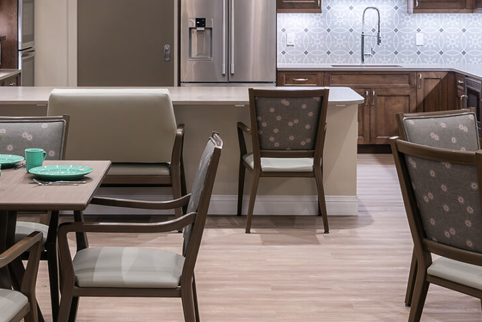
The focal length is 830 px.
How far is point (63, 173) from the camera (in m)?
3.225
